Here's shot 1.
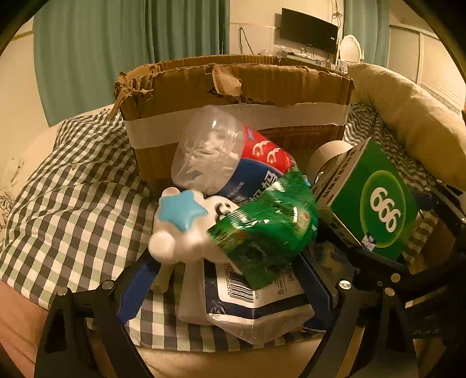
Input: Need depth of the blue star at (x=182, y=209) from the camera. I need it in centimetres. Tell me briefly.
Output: 8.7 cm or so.
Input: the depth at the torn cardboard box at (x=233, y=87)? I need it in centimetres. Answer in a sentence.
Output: I'd say 11.1 cm.
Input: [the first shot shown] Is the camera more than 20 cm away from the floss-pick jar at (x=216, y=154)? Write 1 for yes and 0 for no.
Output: 0
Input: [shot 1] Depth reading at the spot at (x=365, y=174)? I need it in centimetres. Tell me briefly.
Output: About 10.2 cm.
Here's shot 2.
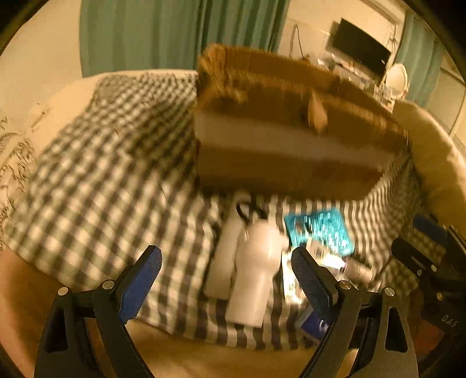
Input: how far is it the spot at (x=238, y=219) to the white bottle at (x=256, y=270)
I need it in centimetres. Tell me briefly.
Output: About 5.9 cm.
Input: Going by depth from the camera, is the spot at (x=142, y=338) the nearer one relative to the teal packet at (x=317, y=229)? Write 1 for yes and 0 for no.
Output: 1
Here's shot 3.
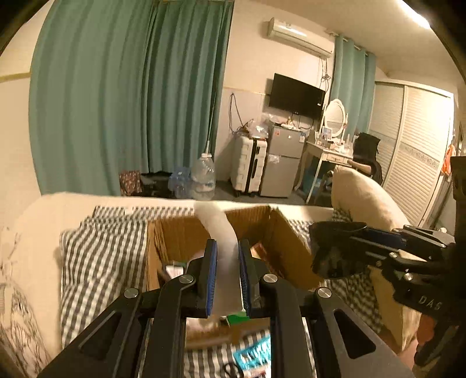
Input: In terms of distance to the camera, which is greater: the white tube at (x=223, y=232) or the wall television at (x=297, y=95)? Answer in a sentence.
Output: The wall television lies farther out.
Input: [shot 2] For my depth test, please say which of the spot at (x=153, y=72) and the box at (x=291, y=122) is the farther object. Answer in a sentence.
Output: The spot at (x=153, y=72) is deeper.
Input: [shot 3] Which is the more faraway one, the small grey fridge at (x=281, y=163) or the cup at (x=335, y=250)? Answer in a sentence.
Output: The small grey fridge is further away.
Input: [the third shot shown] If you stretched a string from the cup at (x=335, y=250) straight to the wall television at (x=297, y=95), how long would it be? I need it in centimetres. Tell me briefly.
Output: Straight line: 222.9 cm.
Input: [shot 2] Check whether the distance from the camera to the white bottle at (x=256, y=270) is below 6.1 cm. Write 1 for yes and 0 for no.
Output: 0
